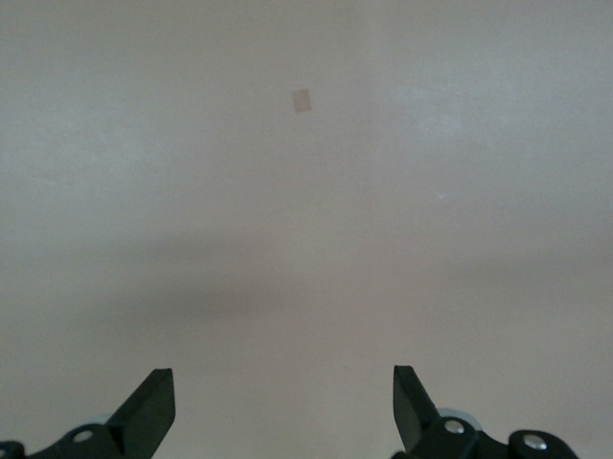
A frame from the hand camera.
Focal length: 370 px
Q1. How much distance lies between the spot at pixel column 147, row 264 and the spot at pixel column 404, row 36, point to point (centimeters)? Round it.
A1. 50 centimeters

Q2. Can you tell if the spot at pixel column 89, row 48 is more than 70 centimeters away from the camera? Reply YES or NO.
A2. NO

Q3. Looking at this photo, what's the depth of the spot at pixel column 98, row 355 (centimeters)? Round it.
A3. 60 centimeters

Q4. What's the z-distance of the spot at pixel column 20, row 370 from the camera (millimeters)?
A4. 607 millimeters

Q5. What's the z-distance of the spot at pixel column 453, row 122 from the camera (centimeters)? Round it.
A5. 52 centimeters

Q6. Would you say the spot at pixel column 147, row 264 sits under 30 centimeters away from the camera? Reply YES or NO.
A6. NO

